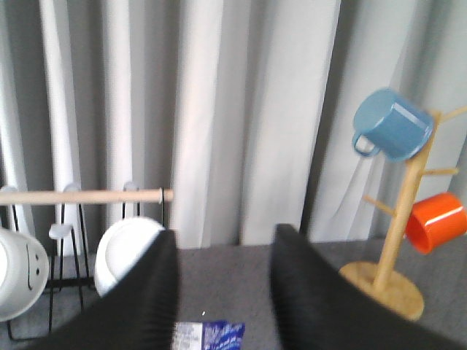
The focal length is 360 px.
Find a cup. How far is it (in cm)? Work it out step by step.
Location: (398, 127)
Endpoints: (357, 110), (419, 150)
Size in pixels = √((419 - 357)² + (150 - 110)²) = 74 px
Physical size ≈ 9.7 cm
Distance = focal length × physical size / size in pixels = 360 × 9.7 / 74 = 47.2 cm
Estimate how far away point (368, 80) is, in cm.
60.3
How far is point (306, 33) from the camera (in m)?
0.561
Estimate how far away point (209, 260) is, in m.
0.619
